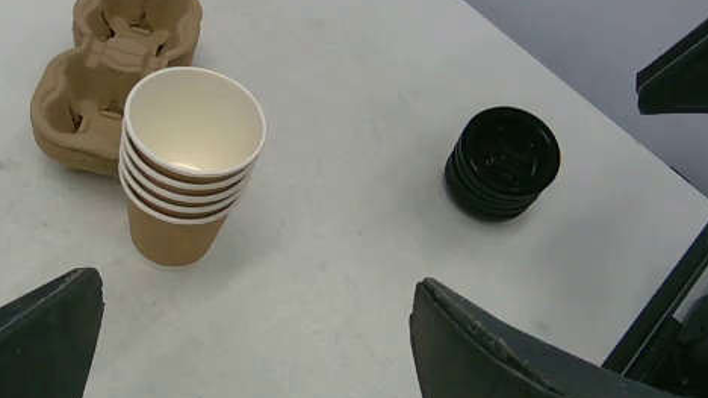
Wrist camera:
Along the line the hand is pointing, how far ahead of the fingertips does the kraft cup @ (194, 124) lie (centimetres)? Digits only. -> 23
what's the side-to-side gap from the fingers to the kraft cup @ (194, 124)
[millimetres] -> 53 left
